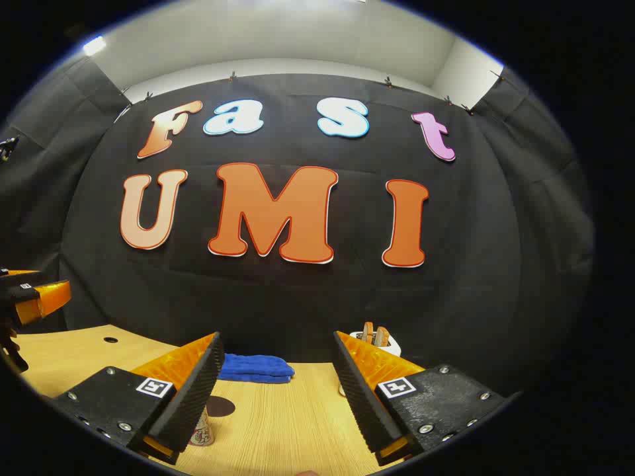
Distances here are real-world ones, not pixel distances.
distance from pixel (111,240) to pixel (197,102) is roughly 65 centimeters
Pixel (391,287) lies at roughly 54 centimeters from the camera.
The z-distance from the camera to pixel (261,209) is 51 centimeters.
